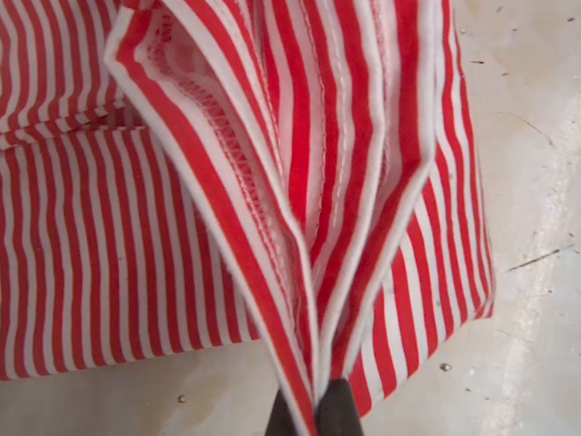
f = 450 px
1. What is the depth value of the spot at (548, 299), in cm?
21.1 cm, roughly.
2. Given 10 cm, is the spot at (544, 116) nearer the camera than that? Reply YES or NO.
NO
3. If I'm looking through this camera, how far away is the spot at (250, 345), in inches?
8.9 in, roughly.
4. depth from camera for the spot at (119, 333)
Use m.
Roughly 0.229 m from the viewpoint.
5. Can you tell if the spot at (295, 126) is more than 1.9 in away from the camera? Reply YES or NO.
YES
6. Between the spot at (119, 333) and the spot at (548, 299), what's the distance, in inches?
I'd say 8.1 in.
